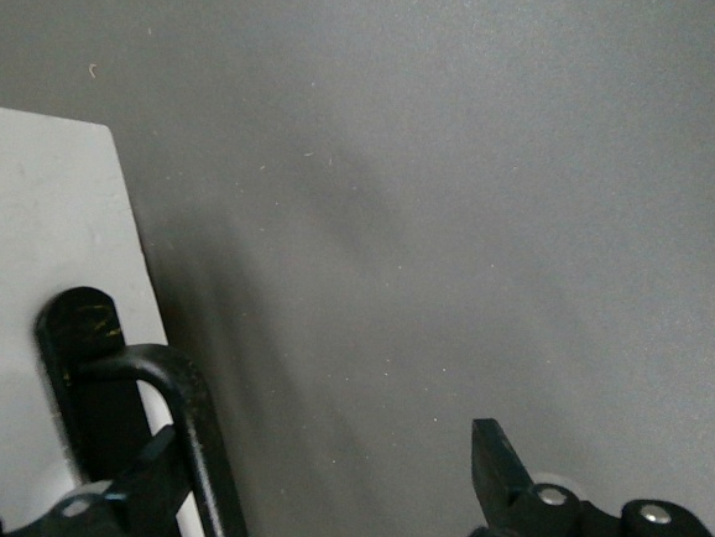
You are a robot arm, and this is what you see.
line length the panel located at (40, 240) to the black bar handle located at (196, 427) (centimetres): 6.7
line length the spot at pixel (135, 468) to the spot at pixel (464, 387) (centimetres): 19.6
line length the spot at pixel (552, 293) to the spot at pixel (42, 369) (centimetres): 23.0
